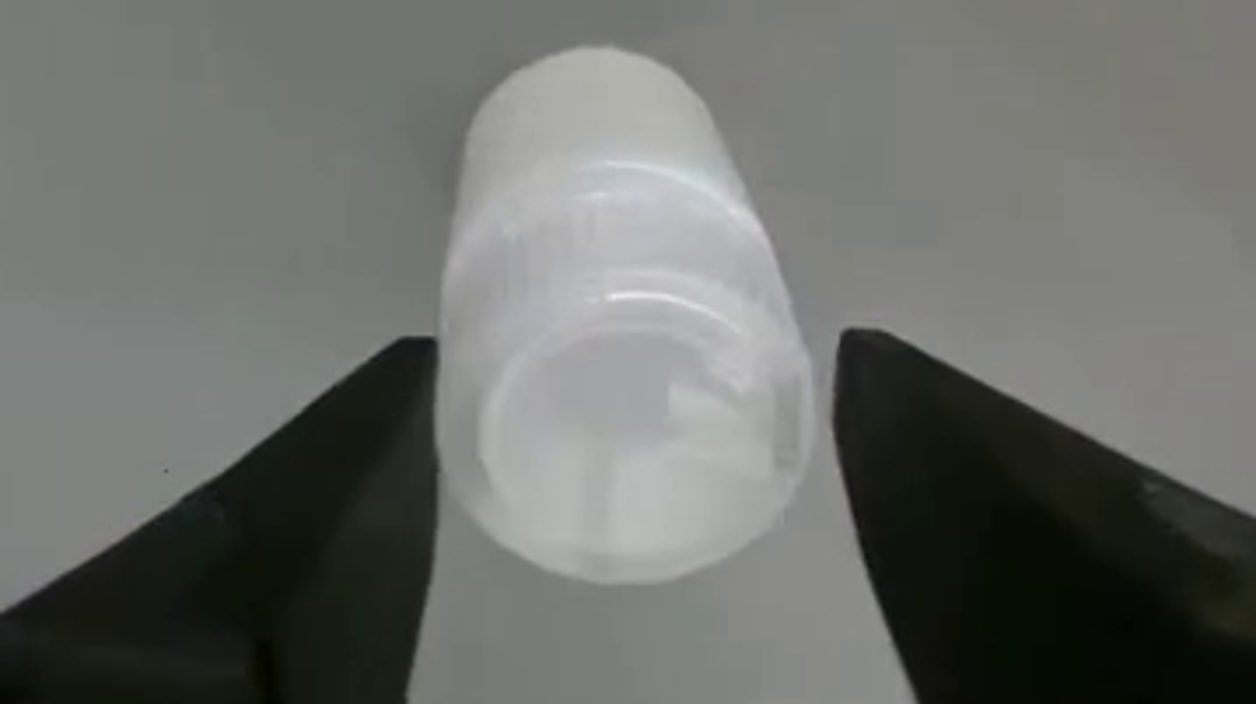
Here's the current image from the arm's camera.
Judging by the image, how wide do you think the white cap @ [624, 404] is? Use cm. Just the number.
3.1
